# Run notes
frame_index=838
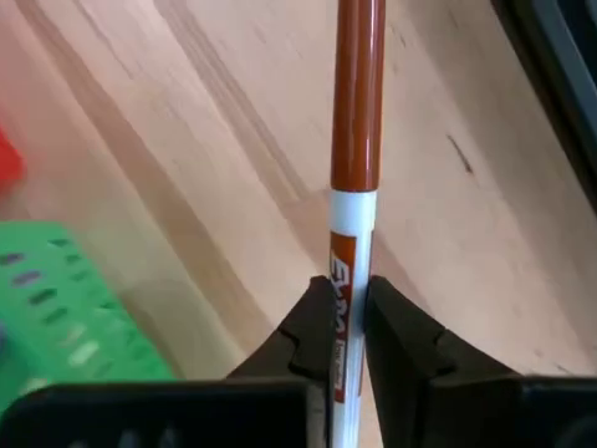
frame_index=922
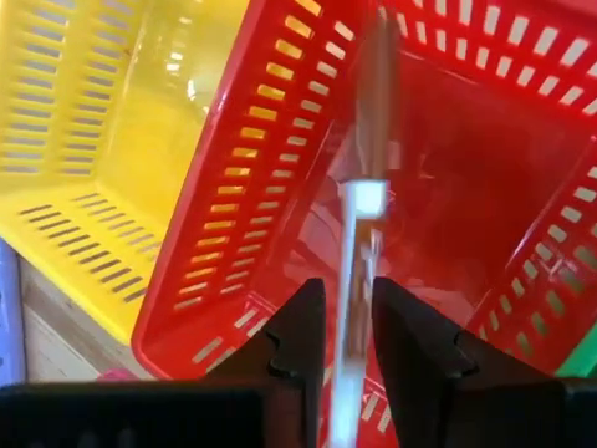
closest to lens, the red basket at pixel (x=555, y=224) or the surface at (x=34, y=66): The red basket at pixel (x=555, y=224).
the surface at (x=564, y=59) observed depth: 3.8 inches.
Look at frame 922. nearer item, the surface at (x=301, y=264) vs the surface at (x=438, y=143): The surface at (x=438, y=143).
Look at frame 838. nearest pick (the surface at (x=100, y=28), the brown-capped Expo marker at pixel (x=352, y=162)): The brown-capped Expo marker at pixel (x=352, y=162).
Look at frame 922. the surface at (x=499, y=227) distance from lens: 5.5 inches.
